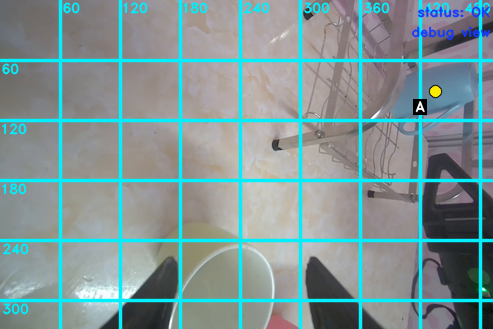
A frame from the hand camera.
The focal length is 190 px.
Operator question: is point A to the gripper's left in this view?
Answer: nope
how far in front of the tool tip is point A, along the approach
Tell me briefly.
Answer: 27.2 cm along the approach axis.
